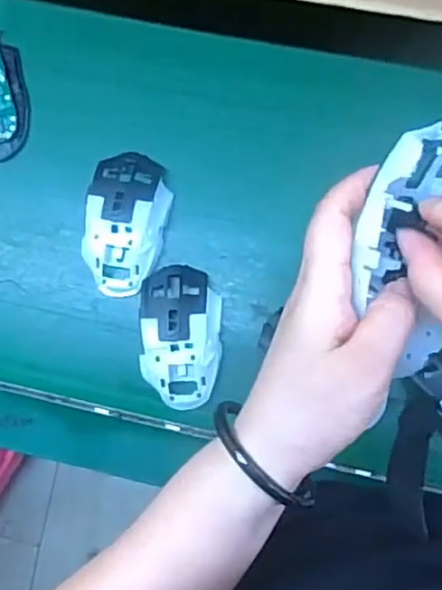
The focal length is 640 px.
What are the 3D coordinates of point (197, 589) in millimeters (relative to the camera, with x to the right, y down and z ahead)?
(-11, 134, 285)

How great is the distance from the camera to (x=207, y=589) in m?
0.288

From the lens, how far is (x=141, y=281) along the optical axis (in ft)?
1.736

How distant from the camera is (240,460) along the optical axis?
0.269 metres

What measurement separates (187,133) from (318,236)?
296mm

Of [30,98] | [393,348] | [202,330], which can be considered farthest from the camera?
[30,98]

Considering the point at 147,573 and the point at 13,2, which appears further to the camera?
the point at 13,2

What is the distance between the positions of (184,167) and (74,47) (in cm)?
14.6

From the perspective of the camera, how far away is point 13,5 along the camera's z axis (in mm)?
573

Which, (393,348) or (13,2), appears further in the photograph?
(13,2)

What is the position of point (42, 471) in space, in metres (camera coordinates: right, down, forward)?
(-0.379, 0.376, 1.319)

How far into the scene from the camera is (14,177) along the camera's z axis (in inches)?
21.82

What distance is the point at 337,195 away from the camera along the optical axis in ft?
0.957

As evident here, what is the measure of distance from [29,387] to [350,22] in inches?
15.89

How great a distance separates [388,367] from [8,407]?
378 mm

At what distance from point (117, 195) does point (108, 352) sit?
133 millimetres

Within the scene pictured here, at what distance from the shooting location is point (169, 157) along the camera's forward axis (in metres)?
0.548

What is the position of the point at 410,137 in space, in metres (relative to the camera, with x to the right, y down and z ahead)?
(0.080, -0.066, 0.277)

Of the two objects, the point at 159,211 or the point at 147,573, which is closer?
the point at 147,573

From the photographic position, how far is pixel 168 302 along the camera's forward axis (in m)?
0.508

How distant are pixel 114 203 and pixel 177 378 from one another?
0.151m

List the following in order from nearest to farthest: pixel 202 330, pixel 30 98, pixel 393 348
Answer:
1. pixel 393 348
2. pixel 202 330
3. pixel 30 98

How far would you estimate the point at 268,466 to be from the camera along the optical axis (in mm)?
267
